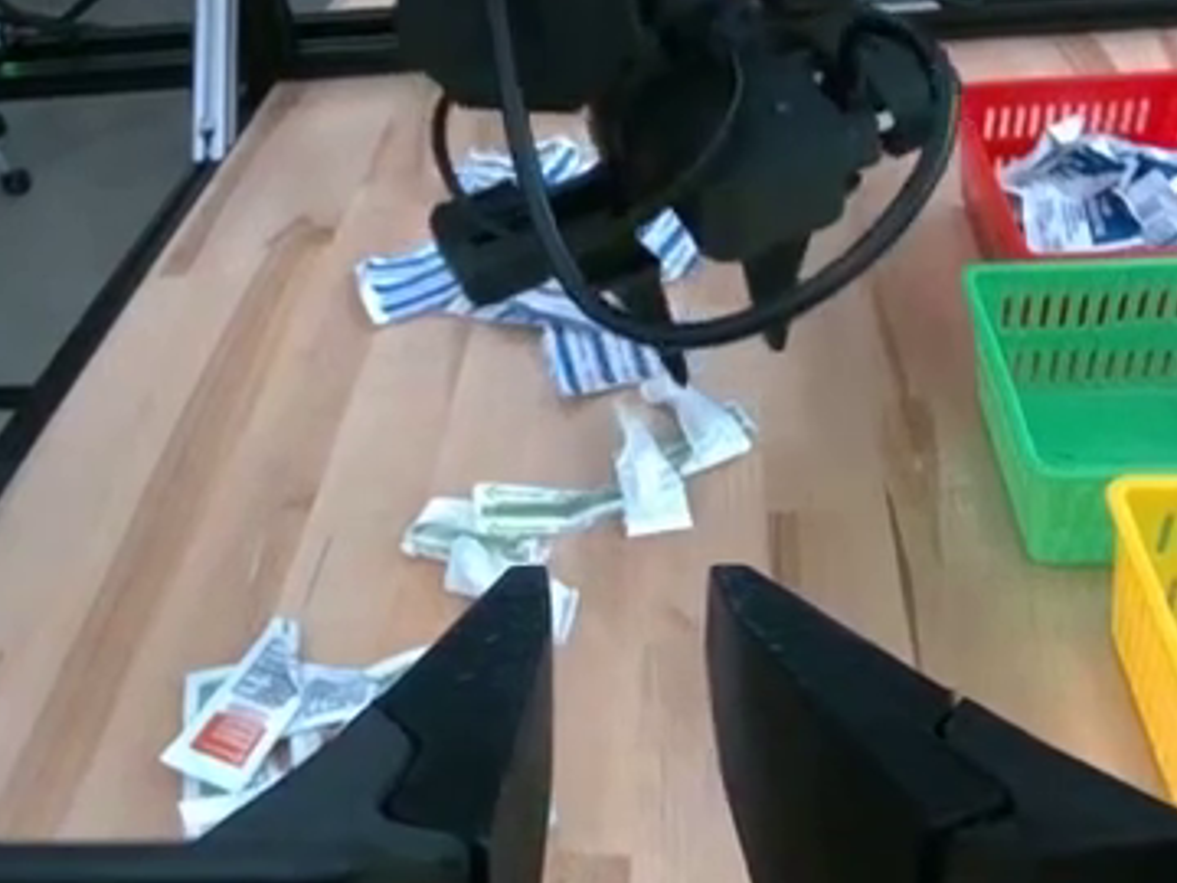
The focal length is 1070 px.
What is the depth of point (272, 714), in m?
0.345
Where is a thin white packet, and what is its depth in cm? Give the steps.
Position in the image: (217, 753)
Edge pixels: (198, 777), (299, 648)
Apparent span = √((299 - 198)² + (777 - 648)²) = 164 px
Actual span ≈ 5.1 cm
Distance from the camera = focal length · actual span / apparent span = 1070 · 5.1 / 164 = 33.3 cm
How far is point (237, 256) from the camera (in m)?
0.570
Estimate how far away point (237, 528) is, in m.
0.419
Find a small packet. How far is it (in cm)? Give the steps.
Position in the image: (524, 511)
Edge pixels: (475, 511), (616, 511)
Apparent span = 616 - 475 = 141 px
Actual span ≈ 5.3 cm
Distance from the camera = focal length · actual span / apparent span = 1070 · 5.3 / 141 = 40.2 cm
